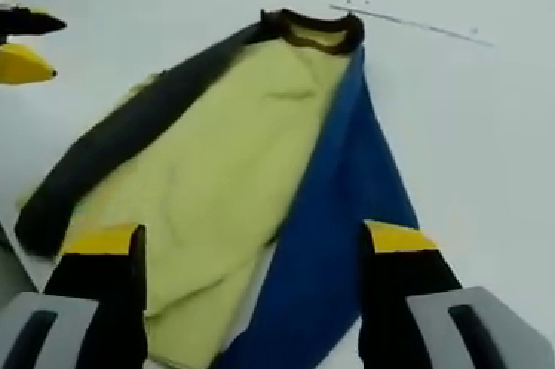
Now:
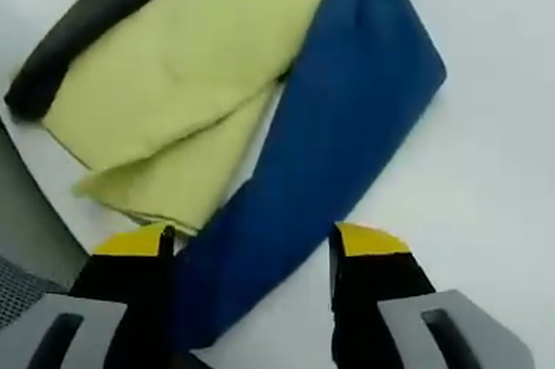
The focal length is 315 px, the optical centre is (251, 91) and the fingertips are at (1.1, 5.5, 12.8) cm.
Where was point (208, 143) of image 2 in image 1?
[208, 302]
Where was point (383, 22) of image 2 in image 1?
[364, 178]
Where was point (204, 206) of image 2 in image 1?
[206, 355]
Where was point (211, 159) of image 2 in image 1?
[211, 317]
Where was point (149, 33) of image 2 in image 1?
[150, 181]
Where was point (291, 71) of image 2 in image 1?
[280, 239]
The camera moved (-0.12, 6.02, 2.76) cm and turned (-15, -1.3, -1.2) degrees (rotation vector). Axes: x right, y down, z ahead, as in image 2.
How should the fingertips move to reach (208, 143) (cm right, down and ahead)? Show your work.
Same point in image 1: (208, 302)
Lens distortion: too large to triangulate
Estimated depth ~ 17.9 cm
Right of the camera = (x - centre x) * depth / focal length = (208 - 251) * 17.9 / 315 = -2.4 cm
Down from the camera = (y - centre y) * depth / focal length = (143 - 91) * 17.9 / 315 = 3.0 cm
Offset = (right, down, depth) - fingertips = (-2.4, 3.0, 17.9) - (1.1, 5.5, 12.8) = (-3.5, -2.5, 5.1) cm
Between the fingers? no
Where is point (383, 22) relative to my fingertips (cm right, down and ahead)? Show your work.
Same point in image 1: (364, 178)
Lens distortion: too large to triangulate
Estimated depth ~ 21.1 cm
Right of the camera ~ 9.6 cm
Down from the camera ~ -5.0 cm
Offset = (right, down, depth) - fingertips = (9.6, -5.0, 21.1) - (1.1, 5.5, 12.8) = (8.5, -10.5, 8.3) cm
Between the fingers? no
